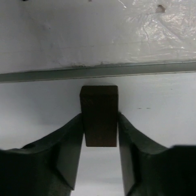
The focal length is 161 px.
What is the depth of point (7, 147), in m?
0.178
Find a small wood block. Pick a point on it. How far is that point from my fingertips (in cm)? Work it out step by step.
Where the fingertips would meet: pixel (100, 117), depth ≈ 14.9 cm
Small wood block: pixel (99, 114), depth ≈ 13.2 cm
Forward = object depth − fingertip depth = 13.2 − 14.9 = -1.7 cm
Right of the fingertips ≈ 0.0 cm
Down from the fingertips ≈ -0.4 cm
Straight-line distance = √(forward² + right² + down²) = √((-1.7)² + 0.0² + (-0.4)²) = 1.7 cm
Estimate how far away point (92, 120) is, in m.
0.136
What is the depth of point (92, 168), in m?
0.196
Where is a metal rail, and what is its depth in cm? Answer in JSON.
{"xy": [103, 71], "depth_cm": 12.4}
